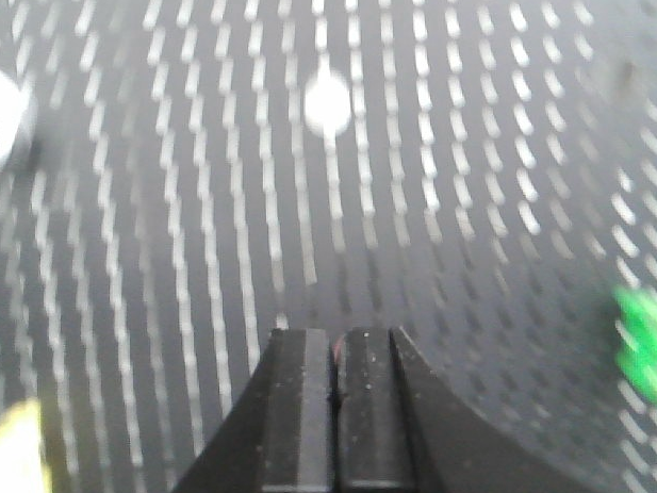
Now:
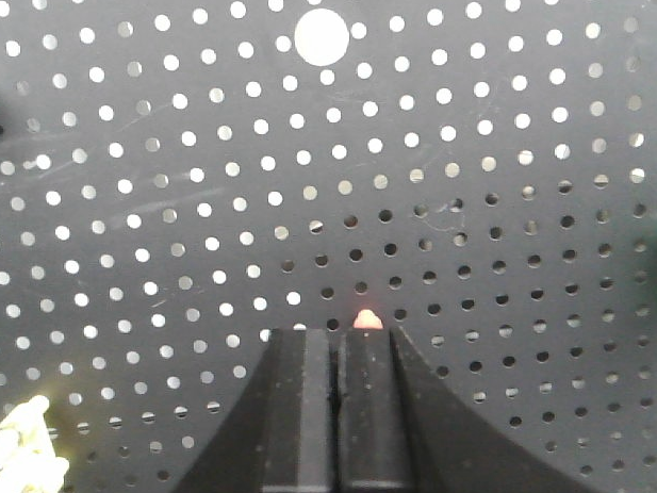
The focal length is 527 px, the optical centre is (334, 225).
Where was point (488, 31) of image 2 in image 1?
[467, 114]
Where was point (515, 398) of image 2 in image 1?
hidden
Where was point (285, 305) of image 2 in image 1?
hidden
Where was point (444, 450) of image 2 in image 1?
on the gripper
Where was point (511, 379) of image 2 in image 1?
hidden
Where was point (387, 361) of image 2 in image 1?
on the gripper
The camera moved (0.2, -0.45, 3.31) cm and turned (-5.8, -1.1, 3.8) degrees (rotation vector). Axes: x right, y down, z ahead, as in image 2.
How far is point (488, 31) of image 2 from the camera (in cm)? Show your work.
Match in image 1: (467, 114)
Lens distortion: small
Without the rotation = (467, 114) rotated by (5.8, 1.1, -3.8) degrees = (472, 47)
Parallax in x = 472 - 488 = -16 px
Pixels from centre = 472 - 334 = 138 px
Depth = (focal length × move right - pixels from centre × move ahead) / parallax = (527 × 0.2 - 138 × 3.31) / (-16) = (105.4 - 456.78) / (-16) = -351.38 / (-16) = 22.0 cm
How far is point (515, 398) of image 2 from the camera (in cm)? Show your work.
Match in image 1: hidden, so can't triangulate
Depth ≈ 24.8 cm
